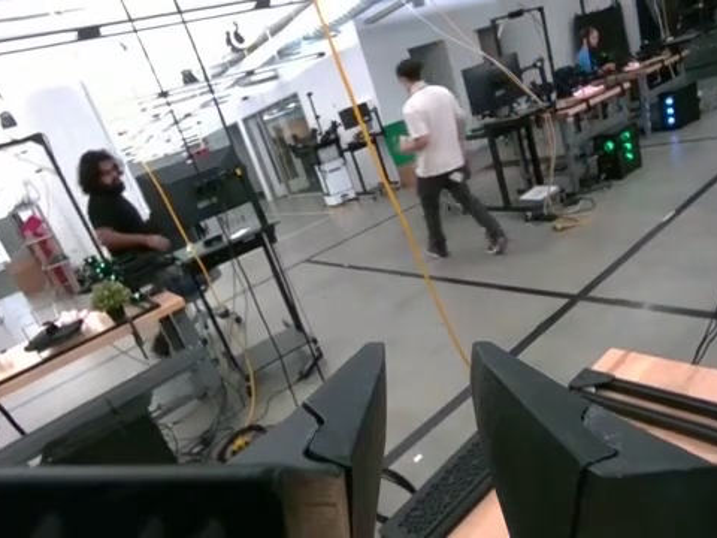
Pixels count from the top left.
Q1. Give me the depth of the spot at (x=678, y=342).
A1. 2.228 m

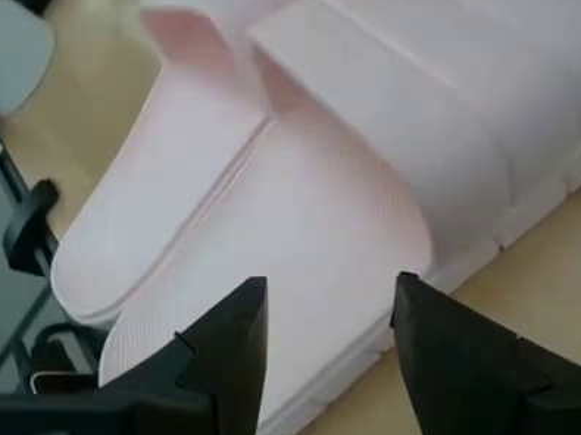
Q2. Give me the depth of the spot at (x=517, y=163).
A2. 0.116 m

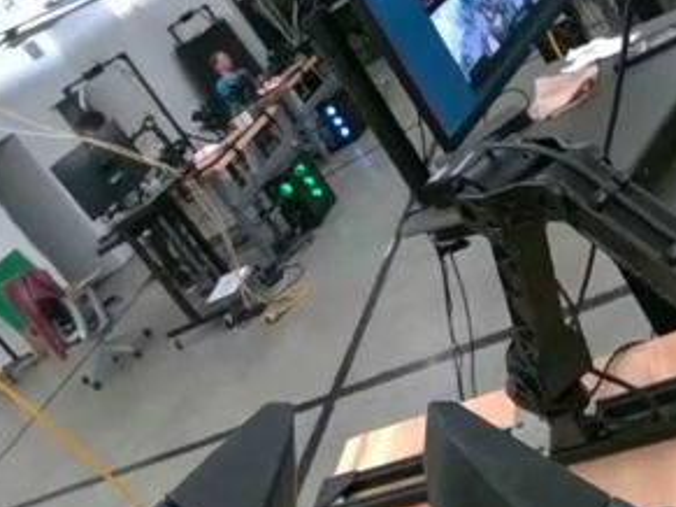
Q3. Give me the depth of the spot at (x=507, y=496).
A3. 0.075 m

